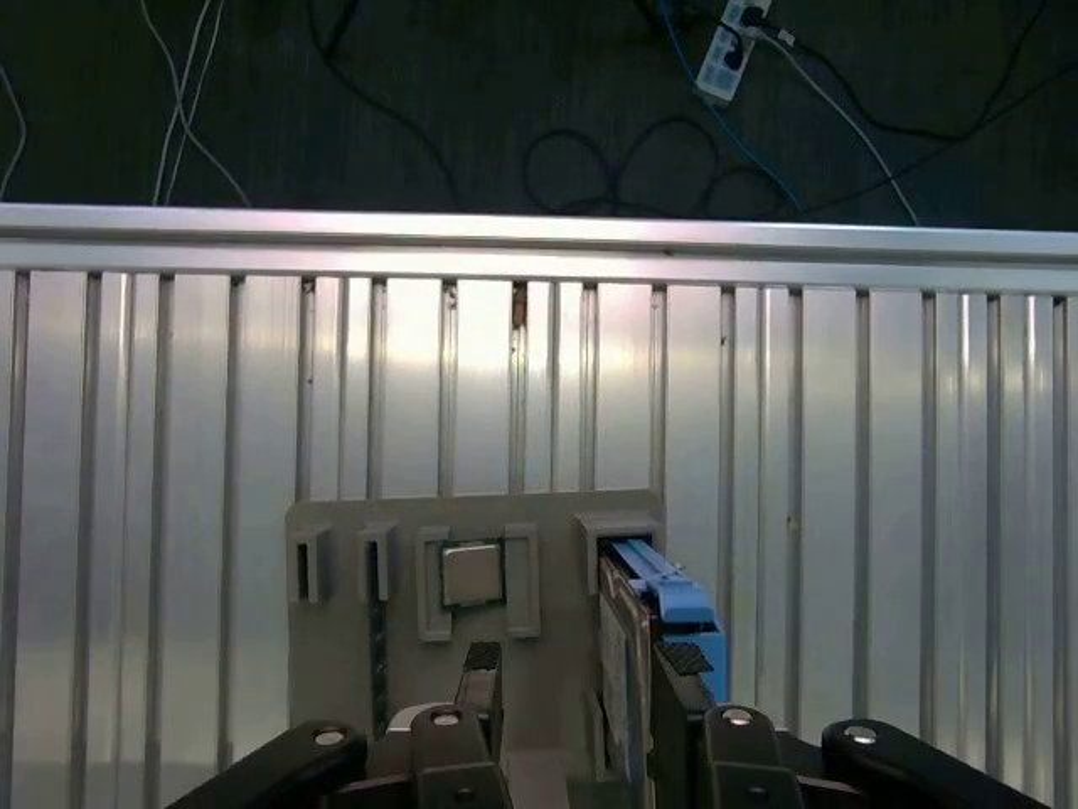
Could you work out how the holder at pixel (472, 525) must move to reach the disk at pixel (645, 621), in terms of the camera's left/right, up/down and forward/back? In inches, please. A rough figure will do.
3 in to the right, 0 in down, 6 in back

In terms of width, is the square chip smaller than 0.62 in? Write 1 for yes and 0 for no.
0

To get to the square chip, must the disk move right or left in the picture?
left

In this wrist-camera image, is the disk farther from the camera than the square chip or closer to it?
closer

